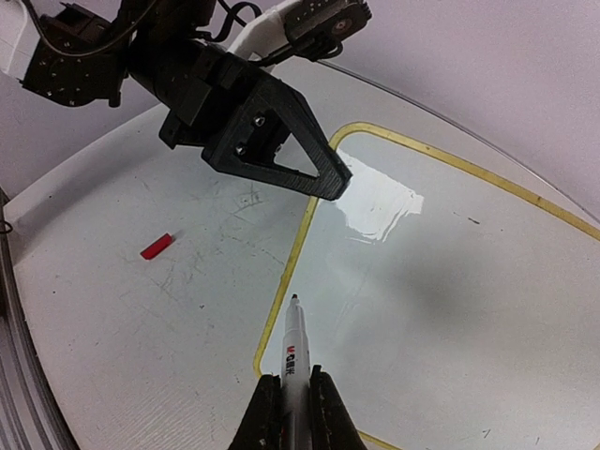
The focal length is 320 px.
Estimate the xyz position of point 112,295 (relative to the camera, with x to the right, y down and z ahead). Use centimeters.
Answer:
(-20.6, 7.9, 32.5)

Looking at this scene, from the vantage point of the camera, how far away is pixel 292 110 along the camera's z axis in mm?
173

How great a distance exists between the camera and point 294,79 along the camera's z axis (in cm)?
61.2

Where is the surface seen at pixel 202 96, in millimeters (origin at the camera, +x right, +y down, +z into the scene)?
(-49, -71, 162)

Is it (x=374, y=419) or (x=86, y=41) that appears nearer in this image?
(x=86, y=41)

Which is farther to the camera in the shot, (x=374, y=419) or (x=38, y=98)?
(x=38, y=98)

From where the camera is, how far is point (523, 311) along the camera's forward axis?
0.151 metres

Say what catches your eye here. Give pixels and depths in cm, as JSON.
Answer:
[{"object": "white marker", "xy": [295, 347], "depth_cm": 10.5}]

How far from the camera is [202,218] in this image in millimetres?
390

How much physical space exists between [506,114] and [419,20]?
22.9 centimetres

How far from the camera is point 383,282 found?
0.187m

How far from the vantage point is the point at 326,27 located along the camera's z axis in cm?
17.1

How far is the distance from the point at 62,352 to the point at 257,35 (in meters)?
0.364

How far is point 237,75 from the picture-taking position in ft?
0.525

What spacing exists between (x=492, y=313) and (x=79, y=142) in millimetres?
668

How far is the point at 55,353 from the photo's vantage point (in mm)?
277

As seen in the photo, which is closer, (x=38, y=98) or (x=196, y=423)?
(x=196, y=423)

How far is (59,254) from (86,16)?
0.313 m
